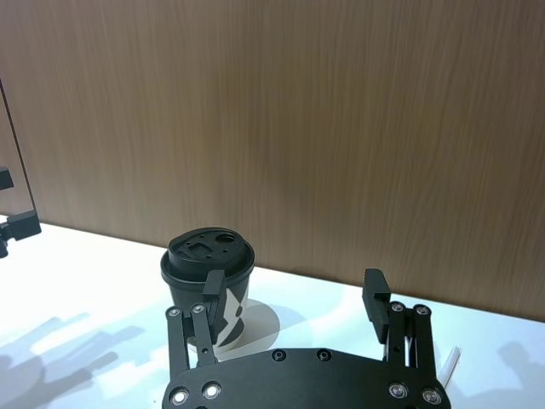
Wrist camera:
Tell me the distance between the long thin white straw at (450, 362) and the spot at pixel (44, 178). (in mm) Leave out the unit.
650
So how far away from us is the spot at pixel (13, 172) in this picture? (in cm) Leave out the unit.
58.9
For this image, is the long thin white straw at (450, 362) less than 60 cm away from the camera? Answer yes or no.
yes
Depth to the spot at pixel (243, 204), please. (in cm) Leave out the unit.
45.7
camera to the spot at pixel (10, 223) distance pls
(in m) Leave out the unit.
0.244
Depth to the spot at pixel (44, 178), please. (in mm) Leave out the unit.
571
